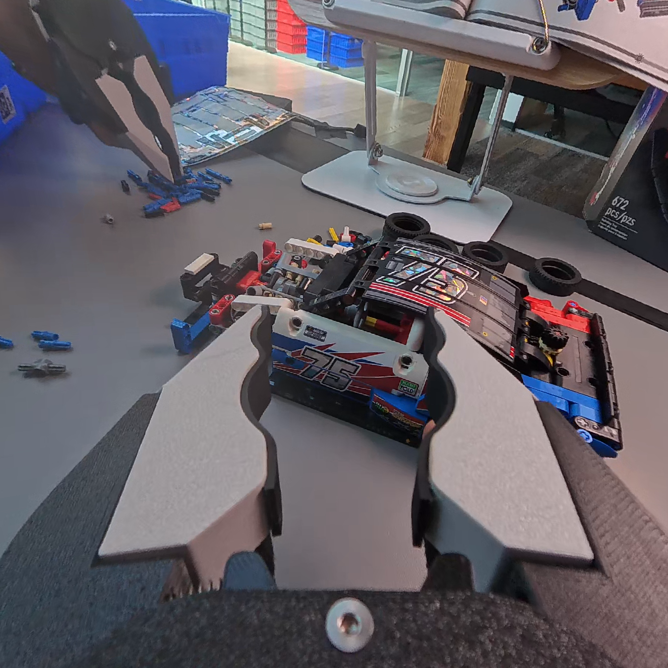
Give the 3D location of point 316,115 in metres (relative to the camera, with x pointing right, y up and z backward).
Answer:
(-0.113, 1.622, -3.066)

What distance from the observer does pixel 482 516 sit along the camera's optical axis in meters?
0.064

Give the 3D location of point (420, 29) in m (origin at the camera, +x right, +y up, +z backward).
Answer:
(0.074, 0.251, -0.338)

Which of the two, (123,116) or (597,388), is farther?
(123,116)

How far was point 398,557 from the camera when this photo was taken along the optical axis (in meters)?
0.177

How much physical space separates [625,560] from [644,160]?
0.475 metres

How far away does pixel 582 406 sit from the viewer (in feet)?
0.629

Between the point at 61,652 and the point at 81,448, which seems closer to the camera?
the point at 61,652

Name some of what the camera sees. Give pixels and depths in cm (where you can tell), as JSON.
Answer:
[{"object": "part-built Lego race car", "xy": [437, 297]}, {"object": "grey table", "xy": [30, 272], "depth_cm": 30.6}]

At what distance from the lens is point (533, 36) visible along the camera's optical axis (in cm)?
30.3

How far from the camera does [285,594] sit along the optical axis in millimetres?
52

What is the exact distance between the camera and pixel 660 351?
0.304m

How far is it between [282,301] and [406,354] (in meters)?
0.079

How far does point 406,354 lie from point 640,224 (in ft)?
1.214

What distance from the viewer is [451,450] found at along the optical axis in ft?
0.251

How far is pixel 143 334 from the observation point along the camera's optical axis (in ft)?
0.885

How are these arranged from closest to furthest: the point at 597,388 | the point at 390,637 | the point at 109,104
the point at 390,637
the point at 597,388
the point at 109,104

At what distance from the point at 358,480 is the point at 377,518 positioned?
21mm
